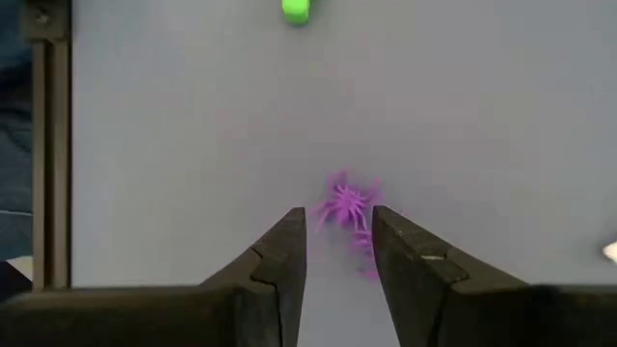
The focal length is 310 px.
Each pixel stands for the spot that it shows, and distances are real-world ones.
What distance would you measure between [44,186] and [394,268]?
0.574 ft

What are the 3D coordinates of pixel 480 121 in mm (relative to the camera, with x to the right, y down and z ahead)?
(74, -22, 134)

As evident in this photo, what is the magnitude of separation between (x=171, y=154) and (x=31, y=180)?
0.078 meters

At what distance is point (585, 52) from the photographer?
0.420 ft

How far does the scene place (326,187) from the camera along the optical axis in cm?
14.2

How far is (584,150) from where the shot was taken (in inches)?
5.05

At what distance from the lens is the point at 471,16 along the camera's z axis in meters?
0.134

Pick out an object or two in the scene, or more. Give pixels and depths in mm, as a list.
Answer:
- purple spider (344, 204): 141 mm

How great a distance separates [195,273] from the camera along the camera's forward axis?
151 mm

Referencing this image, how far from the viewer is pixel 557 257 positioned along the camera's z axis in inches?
5.11

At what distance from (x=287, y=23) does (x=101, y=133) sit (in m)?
0.108

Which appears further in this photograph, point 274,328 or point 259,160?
point 259,160

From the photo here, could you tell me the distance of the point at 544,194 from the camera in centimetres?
13.0

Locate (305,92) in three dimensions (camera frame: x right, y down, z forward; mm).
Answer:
(-1, -38, 144)

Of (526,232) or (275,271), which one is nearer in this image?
(275,271)

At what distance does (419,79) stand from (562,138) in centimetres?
6.3

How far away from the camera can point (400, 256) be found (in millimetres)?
79

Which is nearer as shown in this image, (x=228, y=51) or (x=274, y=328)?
(x=274, y=328)
